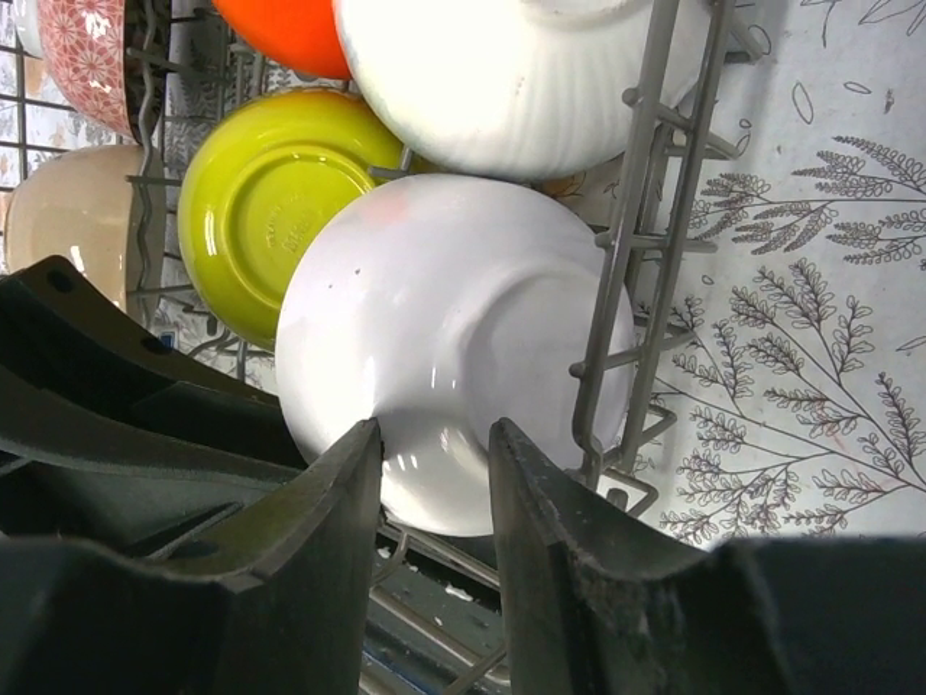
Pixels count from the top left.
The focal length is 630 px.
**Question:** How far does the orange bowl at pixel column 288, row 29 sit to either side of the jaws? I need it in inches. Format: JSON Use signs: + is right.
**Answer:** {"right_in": -2.0}

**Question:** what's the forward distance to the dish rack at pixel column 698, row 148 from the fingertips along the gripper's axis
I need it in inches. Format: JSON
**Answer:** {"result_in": 3.2}

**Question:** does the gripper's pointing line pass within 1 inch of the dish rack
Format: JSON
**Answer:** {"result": false}

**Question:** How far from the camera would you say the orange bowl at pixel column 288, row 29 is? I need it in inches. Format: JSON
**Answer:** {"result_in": 8.4}

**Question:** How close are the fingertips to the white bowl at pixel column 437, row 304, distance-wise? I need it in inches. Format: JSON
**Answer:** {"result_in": 1.2}

